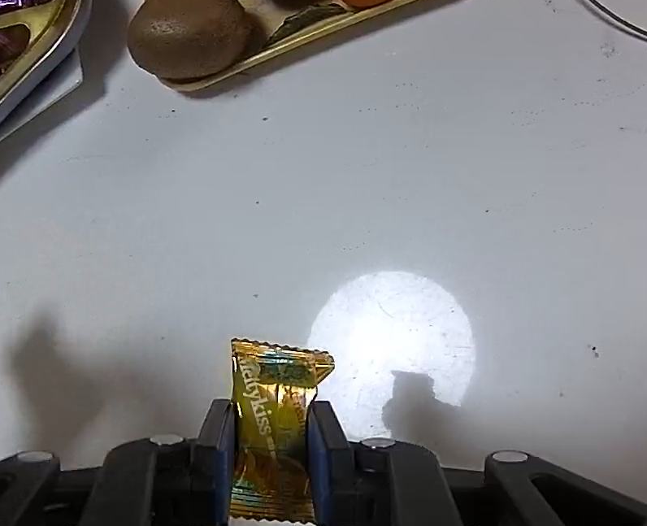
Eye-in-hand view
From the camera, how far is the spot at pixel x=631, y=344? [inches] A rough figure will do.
roughly 9 inches
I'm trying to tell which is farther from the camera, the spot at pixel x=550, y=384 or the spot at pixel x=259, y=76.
the spot at pixel x=259, y=76
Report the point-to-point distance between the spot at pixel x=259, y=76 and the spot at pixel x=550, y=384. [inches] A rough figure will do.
roughly 8 inches
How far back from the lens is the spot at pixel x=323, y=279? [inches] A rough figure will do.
roughly 11 inches
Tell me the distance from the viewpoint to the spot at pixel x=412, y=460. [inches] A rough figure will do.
roughly 4 inches
